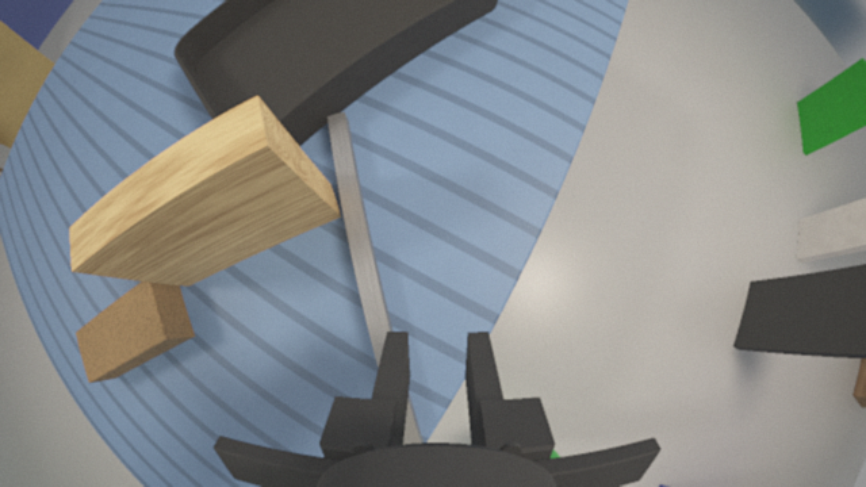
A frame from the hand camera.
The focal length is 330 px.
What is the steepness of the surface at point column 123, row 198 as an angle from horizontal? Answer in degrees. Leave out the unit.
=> 0
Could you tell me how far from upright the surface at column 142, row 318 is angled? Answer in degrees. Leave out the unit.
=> 90
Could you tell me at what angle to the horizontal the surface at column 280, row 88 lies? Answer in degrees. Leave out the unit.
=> 0
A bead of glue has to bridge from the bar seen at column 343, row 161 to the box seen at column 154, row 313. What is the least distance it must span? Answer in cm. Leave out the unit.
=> 13.9
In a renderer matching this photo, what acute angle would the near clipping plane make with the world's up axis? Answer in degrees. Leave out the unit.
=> 80
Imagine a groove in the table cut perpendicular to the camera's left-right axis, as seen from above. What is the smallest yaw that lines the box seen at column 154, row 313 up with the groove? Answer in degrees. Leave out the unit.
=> 63
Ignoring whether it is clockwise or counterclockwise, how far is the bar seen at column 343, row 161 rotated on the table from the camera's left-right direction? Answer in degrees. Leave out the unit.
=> 76
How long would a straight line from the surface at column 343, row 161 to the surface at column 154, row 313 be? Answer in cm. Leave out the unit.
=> 16.9
